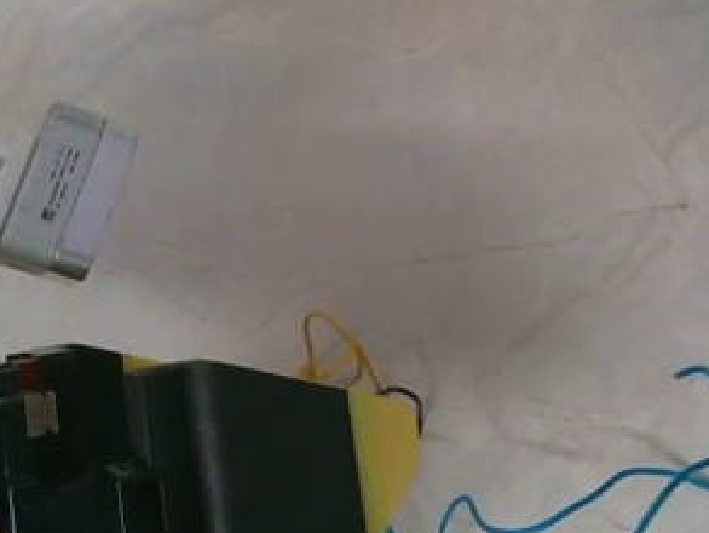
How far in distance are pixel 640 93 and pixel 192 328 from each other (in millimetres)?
214

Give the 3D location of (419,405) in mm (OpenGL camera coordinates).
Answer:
(22, -46, -322)

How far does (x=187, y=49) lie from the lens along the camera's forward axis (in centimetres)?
44.5

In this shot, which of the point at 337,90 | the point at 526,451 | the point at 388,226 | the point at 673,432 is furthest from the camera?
the point at 337,90

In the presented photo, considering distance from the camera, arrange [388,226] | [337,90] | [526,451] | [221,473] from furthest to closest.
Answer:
[337,90] → [388,226] → [526,451] → [221,473]

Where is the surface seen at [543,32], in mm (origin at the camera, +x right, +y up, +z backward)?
(63, 78, -310)

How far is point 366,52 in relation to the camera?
0.36 metres

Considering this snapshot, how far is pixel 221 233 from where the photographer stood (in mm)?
405

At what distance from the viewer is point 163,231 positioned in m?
0.43

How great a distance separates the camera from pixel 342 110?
14.55 inches

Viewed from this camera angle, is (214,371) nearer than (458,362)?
Yes

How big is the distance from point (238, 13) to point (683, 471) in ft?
0.90

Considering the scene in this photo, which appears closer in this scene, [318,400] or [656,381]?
[318,400]

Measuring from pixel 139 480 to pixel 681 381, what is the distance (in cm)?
14.6

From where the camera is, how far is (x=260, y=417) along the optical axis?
0.21 m

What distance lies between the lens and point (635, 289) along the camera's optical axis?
27.5 centimetres

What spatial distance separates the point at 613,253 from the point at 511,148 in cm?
5.3

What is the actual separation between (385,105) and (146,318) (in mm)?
152

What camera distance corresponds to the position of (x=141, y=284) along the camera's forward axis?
437 mm

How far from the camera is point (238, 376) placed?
0.685 ft

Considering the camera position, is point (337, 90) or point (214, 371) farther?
point (337, 90)

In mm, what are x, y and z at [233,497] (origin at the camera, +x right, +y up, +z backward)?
(-25, -47, -206)

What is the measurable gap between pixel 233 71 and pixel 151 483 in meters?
0.25
